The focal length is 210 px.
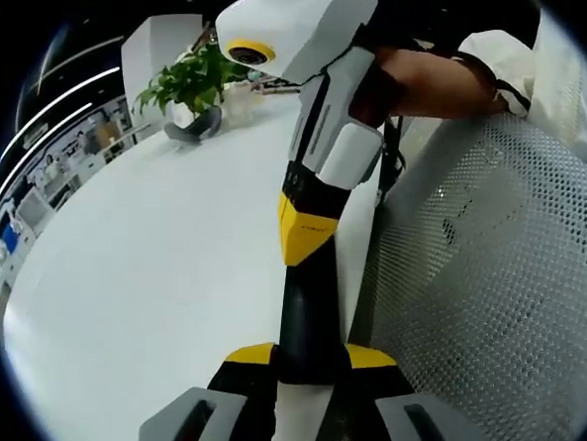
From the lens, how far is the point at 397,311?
12.6 centimetres

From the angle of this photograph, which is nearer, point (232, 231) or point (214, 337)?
point (214, 337)

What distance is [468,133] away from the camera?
0.371 feet

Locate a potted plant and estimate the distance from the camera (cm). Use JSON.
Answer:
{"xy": [188, 79], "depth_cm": 44.4}

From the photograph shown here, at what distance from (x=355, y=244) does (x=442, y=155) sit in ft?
0.380

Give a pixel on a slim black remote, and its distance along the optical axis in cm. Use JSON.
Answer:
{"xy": [307, 317], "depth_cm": 11.3}

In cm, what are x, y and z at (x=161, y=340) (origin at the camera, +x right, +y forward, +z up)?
(-11.0, 12.4, -9.2)

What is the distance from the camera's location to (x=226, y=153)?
0.403m

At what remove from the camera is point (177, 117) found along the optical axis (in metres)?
0.560

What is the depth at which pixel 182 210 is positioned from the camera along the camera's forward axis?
0.846 ft

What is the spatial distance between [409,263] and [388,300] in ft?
0.109

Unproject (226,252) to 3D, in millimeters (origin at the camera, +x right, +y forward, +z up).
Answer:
(-65, 193, -29)

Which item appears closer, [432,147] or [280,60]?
[280,60]

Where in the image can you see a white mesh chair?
(490, 302)

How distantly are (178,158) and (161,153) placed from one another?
15.0 centimetres

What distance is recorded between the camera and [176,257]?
19.3 cm

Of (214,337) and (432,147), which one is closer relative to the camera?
(214,337)

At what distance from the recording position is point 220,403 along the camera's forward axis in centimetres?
4.7

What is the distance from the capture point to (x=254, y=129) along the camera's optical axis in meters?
0.527

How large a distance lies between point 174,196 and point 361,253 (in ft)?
0.925
